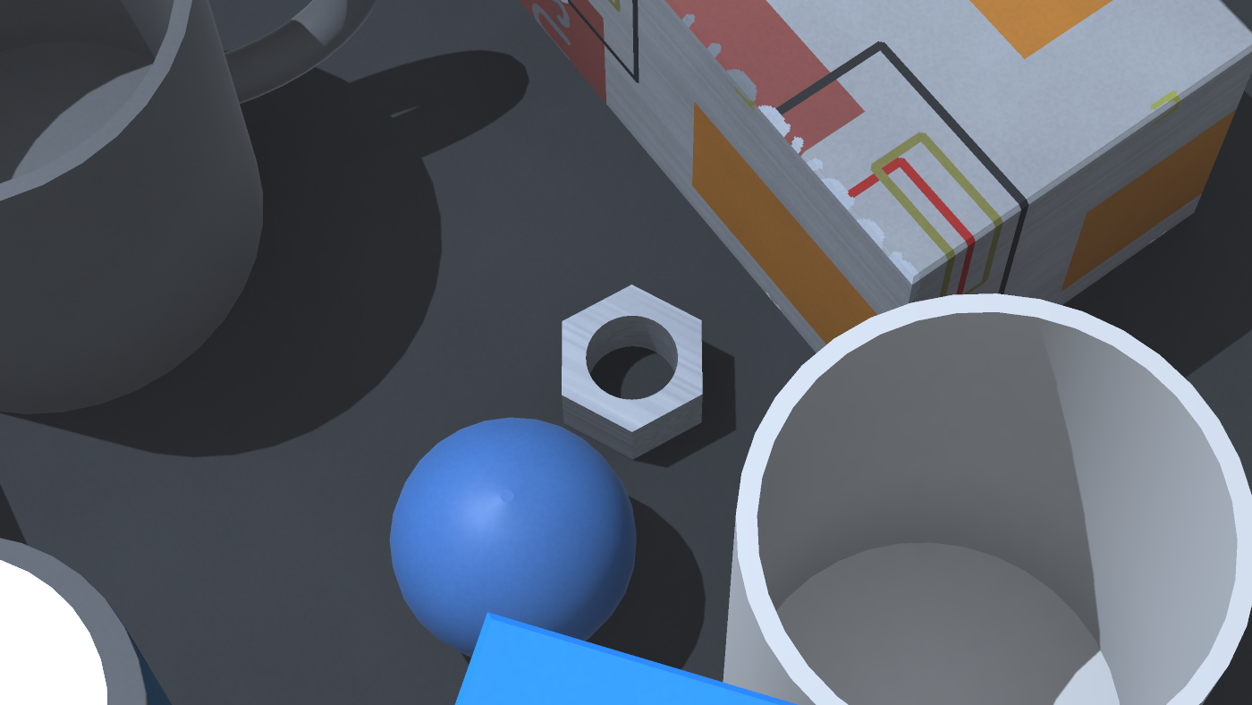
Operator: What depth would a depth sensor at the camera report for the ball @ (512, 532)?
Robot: 0.423 meters
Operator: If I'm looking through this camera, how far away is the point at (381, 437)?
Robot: 0.476 meters
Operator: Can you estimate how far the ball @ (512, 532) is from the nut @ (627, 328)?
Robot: 0.066 meters
